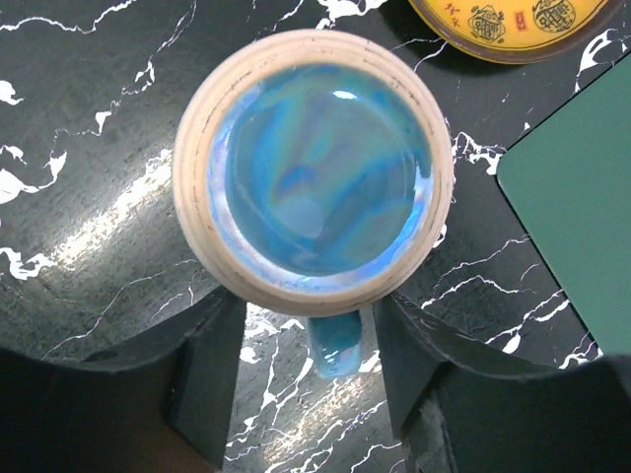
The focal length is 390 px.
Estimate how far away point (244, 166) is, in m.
0.110
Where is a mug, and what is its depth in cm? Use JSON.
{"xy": [314, 163], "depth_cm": 11.3}
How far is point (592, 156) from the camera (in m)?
0.242
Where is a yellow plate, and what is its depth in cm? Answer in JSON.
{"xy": [511, 32], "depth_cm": 21.1}
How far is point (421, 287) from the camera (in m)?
0.244
